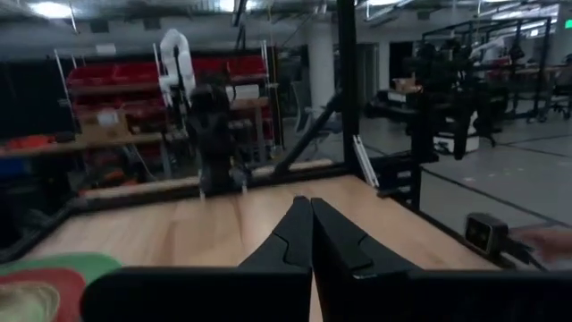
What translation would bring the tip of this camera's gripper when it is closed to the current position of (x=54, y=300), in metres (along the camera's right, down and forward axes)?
(-0.263, 0.130, 0.201)

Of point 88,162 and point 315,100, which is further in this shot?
point 315,100

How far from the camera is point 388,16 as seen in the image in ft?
14.667

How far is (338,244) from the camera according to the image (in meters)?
0.070

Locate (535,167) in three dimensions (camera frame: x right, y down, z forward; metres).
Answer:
(2.655, 0.040, 3.067)

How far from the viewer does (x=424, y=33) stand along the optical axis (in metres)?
4.523

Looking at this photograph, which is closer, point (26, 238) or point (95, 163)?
point (26, 238)

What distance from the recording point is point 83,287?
1.068 feet

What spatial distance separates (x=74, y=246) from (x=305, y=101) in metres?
4.235

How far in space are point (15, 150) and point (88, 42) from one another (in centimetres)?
183.8

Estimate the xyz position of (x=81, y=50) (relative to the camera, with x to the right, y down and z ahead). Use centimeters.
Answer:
(-253.6, -139.3, 351.6)

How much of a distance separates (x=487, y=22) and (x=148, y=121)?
196.22 inches

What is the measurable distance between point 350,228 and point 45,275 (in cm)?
43.5

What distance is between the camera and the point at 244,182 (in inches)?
29.40

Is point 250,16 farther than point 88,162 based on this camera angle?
Yes

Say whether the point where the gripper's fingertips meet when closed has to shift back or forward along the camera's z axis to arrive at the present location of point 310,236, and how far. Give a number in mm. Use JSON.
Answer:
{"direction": "back", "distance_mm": 36}

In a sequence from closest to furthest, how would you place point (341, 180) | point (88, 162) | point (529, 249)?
point (529, 249) < point (341, 180) < point (88, 162)

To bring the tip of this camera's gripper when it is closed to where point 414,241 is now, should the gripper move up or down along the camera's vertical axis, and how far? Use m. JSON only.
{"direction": "down", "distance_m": 0.105}

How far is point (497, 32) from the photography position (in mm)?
4337

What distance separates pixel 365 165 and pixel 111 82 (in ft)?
11.557

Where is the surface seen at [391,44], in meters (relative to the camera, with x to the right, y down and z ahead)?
(1.643, -1.895, 4.558)

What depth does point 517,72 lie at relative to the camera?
432.7 centimetres

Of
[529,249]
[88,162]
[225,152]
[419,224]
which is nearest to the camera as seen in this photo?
[529,249]

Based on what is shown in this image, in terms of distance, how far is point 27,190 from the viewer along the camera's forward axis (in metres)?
2.130

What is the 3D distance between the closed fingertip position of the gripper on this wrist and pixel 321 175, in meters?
0.710

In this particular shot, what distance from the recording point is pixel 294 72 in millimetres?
4441

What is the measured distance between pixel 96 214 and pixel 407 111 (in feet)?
2.830
